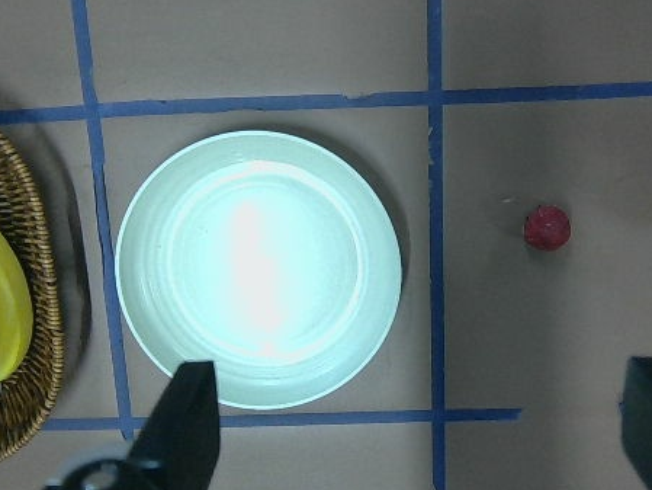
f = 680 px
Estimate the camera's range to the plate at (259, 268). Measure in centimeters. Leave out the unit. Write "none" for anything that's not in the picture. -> 49.0
